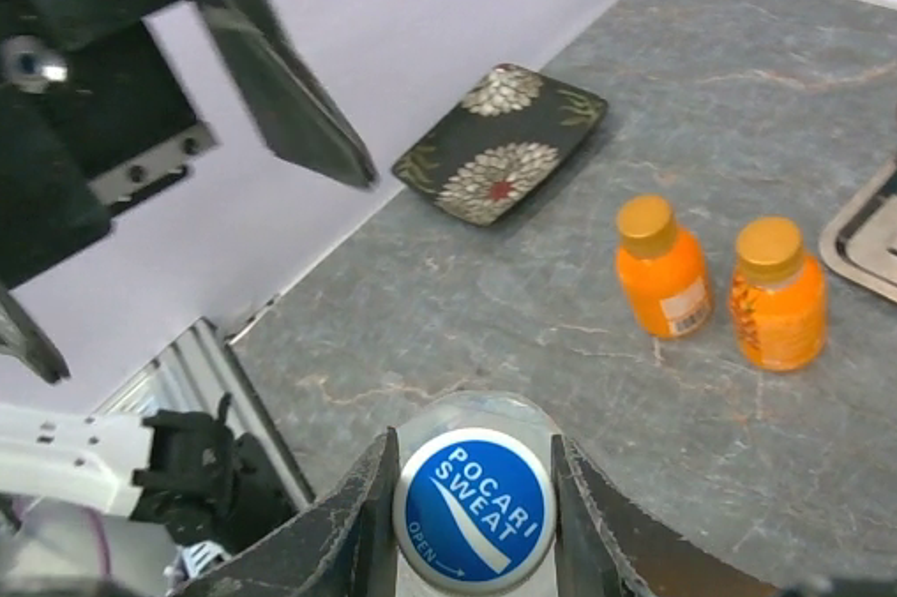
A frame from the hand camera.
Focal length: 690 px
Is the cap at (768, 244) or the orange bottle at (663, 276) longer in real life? the orange bottle
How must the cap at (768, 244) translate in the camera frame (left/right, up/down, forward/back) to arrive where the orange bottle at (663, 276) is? 4.9 centimeters to the left, 1.2 centimeters down and 6.8 centimeters forward
